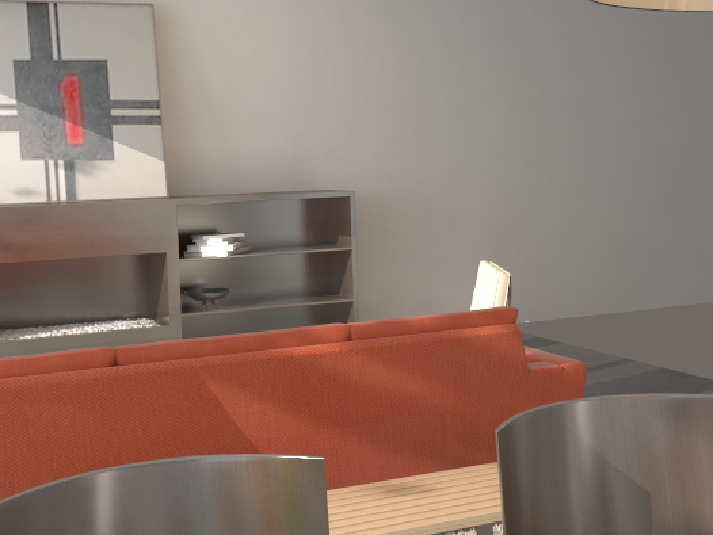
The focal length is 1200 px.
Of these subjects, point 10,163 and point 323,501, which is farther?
point 10,163

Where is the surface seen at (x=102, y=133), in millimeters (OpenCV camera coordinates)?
(-1675, -896, 8157)

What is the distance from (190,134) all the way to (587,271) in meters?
3.51

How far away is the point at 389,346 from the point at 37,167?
15.1ft

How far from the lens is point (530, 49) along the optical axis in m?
9.62

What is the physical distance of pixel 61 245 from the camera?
774 cm

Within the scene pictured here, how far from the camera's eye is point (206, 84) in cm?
868

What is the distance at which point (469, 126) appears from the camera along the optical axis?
946 centimetres

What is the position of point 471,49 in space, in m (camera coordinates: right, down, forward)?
(0.90, -1.73, 9.42)

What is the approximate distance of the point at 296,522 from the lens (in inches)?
73.2

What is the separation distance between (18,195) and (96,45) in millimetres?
1140

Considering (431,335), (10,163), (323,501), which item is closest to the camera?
(323,501)

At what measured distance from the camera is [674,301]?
1032cm

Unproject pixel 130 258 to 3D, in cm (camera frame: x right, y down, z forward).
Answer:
(-143, -7, 791)

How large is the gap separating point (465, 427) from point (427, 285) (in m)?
5.22

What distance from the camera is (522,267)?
9735 mm

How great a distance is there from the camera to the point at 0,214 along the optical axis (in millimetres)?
7596

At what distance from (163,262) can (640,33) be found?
15.1 feet

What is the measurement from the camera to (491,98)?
31.2ft

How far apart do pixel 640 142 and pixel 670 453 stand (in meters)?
8.25

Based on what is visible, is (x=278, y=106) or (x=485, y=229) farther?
(x=485, y=229)

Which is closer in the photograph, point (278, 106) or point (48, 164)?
point (48, 164)

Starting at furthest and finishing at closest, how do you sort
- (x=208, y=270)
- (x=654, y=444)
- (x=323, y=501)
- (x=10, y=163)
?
(x=208, y=270)
(x=10, y=163)
(x=654, y=444)
(x=323, y=501)
